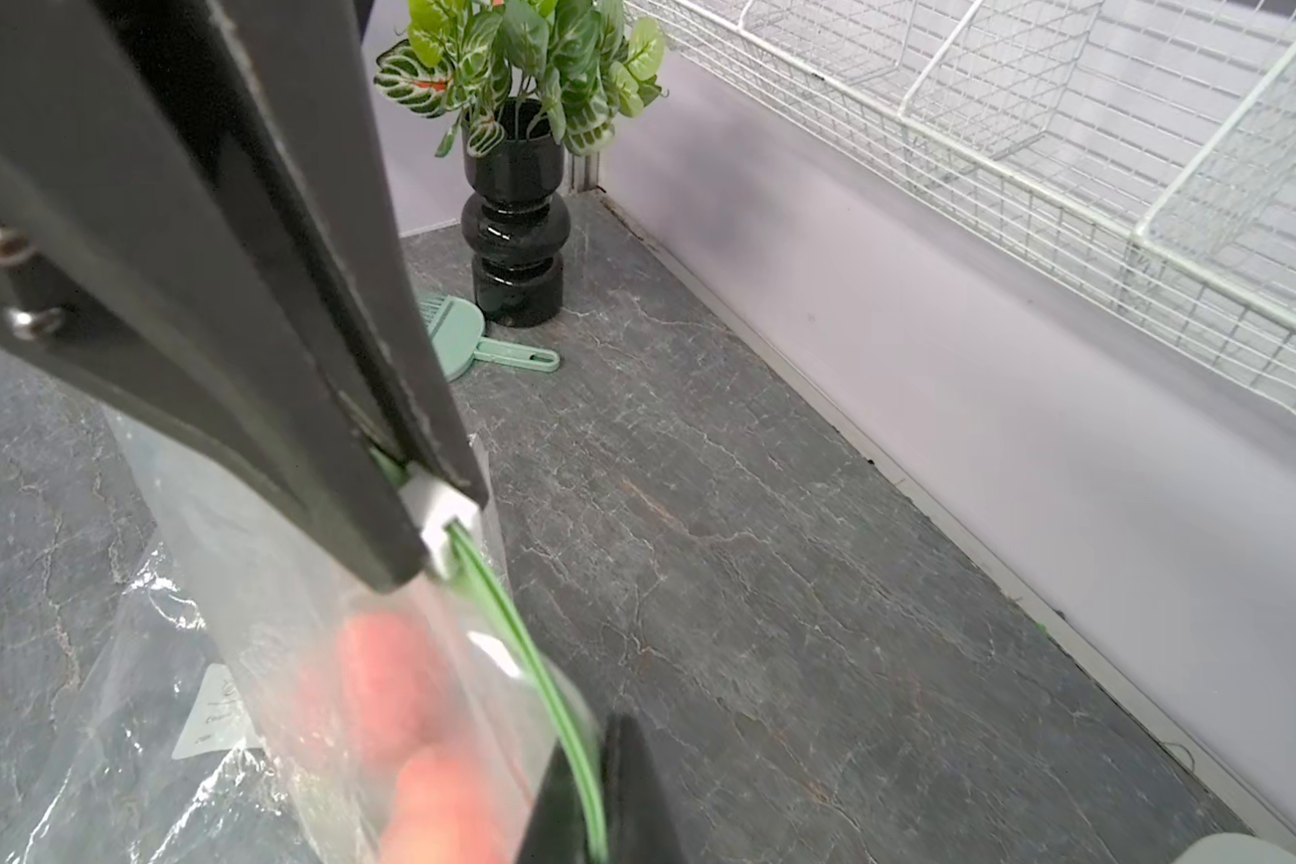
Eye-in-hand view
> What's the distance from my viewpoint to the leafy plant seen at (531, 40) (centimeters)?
47.2 cm
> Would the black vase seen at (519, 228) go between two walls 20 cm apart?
Yep
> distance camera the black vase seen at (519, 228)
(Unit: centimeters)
60.0 cm
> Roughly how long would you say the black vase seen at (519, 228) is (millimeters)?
201 mm
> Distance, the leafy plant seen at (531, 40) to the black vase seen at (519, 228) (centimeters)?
16.2 cm
